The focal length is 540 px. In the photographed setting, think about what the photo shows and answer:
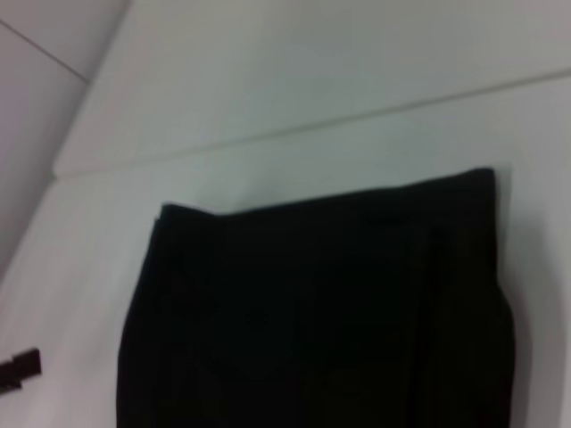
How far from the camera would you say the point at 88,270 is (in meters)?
0.642

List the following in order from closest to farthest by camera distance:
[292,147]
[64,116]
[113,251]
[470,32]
1. [470,32]
2. [292,147]
3. [113,251]
4. [64,116]

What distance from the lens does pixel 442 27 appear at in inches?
16.86

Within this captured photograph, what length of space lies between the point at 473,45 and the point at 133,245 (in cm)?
40.0

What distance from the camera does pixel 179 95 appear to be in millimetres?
703

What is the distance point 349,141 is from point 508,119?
0.129m

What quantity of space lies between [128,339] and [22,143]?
53.1cm

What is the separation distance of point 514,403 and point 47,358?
20.27 inches

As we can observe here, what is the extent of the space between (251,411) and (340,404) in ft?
0.242

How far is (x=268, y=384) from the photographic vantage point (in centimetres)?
36.9

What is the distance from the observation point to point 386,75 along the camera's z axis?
17.52 inches

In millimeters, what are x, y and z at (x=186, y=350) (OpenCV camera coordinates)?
(-86, 111, 441)

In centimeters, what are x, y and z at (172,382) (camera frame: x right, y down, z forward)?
(-9.5, 13.4, 43.5)

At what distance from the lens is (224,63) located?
0.659m

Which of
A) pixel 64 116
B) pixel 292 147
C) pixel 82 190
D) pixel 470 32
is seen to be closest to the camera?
pixel 470 32

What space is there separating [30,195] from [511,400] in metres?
0.814

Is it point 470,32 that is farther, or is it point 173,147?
point 173,147

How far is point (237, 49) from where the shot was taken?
2.142ft

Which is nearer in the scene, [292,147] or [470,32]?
[470,32]

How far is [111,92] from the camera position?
88.5cm

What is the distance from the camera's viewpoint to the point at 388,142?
0.407 m

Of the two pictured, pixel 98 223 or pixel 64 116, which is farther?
pixel 64 116

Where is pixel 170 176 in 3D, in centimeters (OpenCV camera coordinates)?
(-13.7, -4.4, 61.6)
